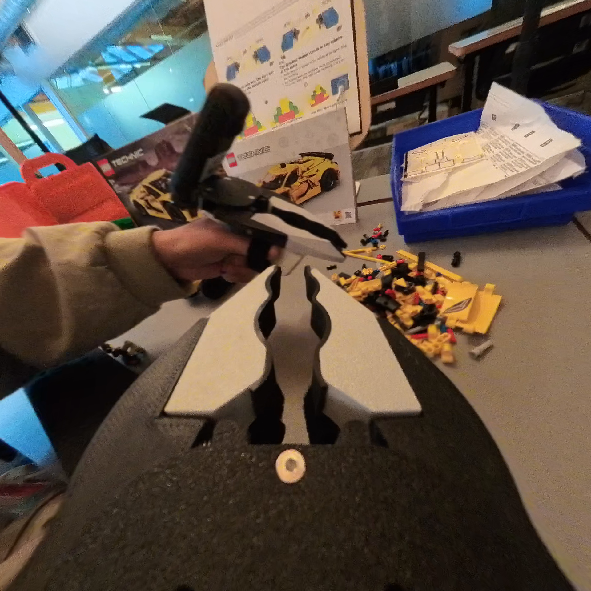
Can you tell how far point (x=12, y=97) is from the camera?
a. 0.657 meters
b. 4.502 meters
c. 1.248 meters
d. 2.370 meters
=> b. 4.502 meters
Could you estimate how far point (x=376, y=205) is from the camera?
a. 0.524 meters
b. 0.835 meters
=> a. 0.524 meters
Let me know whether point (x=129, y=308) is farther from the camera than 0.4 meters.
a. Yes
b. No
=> b. No
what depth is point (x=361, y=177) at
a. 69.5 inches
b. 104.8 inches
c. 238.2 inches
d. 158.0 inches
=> b. 104.8 inches
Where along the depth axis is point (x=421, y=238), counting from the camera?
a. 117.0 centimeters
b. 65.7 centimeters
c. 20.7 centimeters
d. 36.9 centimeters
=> d. 36.9 centimeters
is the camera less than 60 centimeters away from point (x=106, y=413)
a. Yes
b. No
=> a. Yes
